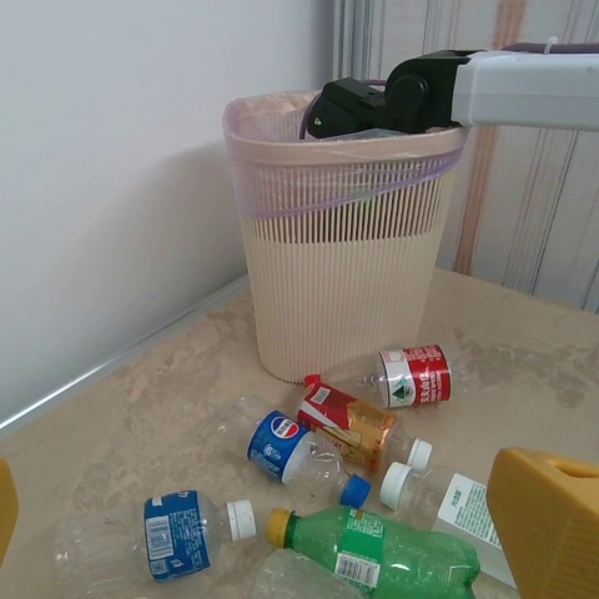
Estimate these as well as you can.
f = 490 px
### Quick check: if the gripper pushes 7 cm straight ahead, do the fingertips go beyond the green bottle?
no

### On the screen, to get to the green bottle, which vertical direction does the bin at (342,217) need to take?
down

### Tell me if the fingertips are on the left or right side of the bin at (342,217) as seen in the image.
left

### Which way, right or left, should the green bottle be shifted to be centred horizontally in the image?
left

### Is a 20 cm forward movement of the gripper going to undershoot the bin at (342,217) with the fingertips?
yes

